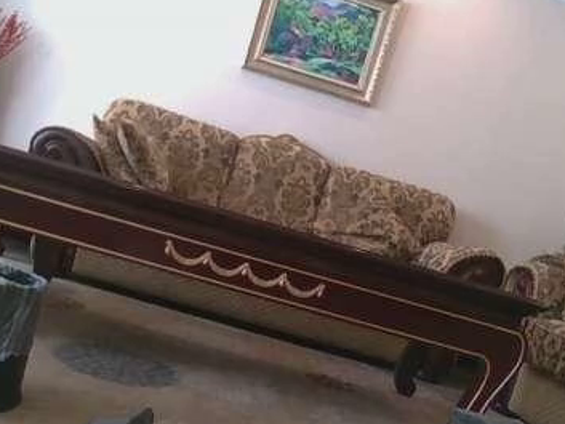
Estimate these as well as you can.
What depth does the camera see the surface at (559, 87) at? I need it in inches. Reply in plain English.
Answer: The surface at (559, 87) appears at a camera distance of 152.6 inches.
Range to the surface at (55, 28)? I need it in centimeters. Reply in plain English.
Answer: Looking through the camera, the surface at (55, 28) is about 372.6 centimeters away.
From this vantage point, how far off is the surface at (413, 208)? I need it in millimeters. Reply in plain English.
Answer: The surface at (413, 208) appears at a camera distance of 3494 millimeters.
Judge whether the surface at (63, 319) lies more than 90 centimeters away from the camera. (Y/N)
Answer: Y
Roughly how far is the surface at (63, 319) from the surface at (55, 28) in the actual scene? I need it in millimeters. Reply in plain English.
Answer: The vector from the surface at (63, 319) to the surface at (55, 28) has a length of 2247 millimeters.
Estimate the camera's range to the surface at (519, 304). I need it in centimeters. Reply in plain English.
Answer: From the lens, the surface at (519, 304) is about 173.3 centimeters away.
